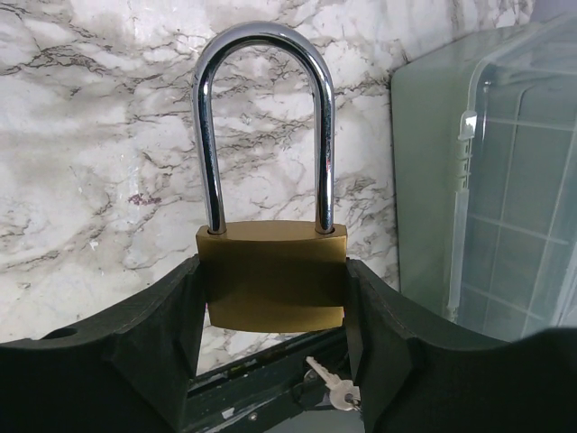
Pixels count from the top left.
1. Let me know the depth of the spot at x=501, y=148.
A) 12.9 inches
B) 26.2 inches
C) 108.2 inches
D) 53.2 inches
A)
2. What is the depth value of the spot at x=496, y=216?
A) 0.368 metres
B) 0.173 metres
A)
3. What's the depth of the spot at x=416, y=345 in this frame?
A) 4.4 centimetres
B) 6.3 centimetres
B)
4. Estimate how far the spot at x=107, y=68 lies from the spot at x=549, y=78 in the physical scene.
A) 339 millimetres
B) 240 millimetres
A)
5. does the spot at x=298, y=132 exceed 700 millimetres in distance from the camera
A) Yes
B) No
B)
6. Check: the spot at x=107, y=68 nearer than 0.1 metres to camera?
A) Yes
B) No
B)
